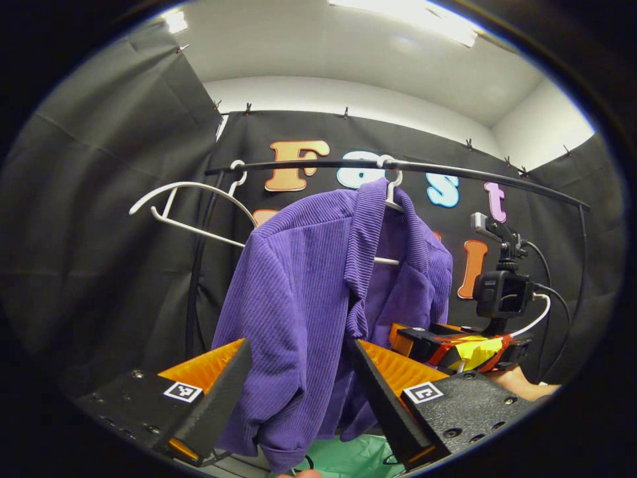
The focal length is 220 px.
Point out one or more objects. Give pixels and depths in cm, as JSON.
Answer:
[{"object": "purple jacket", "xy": [313, 292], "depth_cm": 21.7}]

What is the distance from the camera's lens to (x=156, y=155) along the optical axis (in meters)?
0.532

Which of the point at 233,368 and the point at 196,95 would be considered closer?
the point at 233,368

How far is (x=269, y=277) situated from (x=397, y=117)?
184.8 centimetres

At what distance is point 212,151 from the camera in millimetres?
932

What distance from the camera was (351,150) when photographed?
925 millimetres

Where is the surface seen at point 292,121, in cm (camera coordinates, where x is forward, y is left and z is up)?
(97.0, 12.6, 71.7)

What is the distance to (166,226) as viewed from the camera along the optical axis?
0.655 m

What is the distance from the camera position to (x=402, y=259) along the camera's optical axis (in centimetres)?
30.6

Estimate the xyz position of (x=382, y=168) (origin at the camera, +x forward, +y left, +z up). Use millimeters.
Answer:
(326, -108, 132)

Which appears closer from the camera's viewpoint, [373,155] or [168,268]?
[168,268]

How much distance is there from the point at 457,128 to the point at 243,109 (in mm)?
1696

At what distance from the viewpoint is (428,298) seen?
27.5cm

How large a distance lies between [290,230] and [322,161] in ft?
0.689

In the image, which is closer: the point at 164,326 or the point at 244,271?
the point at 244,271

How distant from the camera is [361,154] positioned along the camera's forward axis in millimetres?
916

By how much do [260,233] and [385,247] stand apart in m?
0.198

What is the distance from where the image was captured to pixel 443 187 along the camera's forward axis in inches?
33.11
